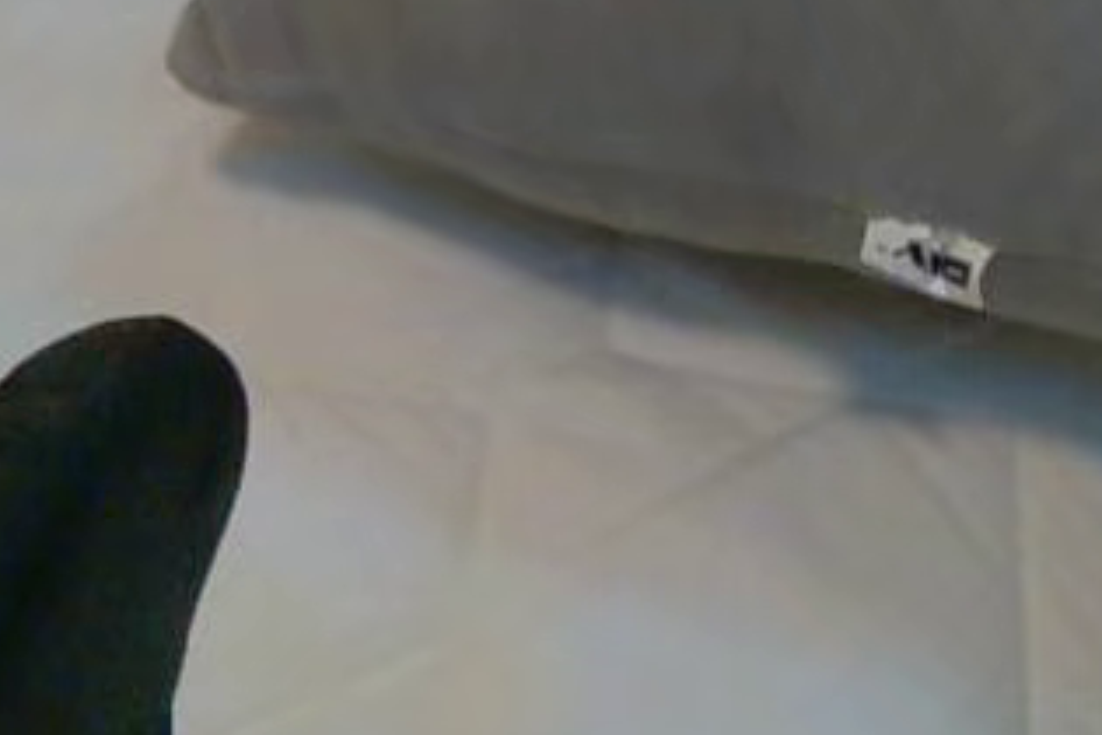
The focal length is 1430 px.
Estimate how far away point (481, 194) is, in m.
0.344
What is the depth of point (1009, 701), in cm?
27.3
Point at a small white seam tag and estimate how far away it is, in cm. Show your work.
Pixel: (939, 260)
Edges: (861, 244), (983, 275)
Span in the image = √((983 - 861)² + (275 - 244)²) = 126 px
Physical span ≈ 2.2 cm
Distance = focal length × physical span / span in the image = 1430 × 2.2 / 126 = 25.0 cm
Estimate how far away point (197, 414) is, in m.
0.090
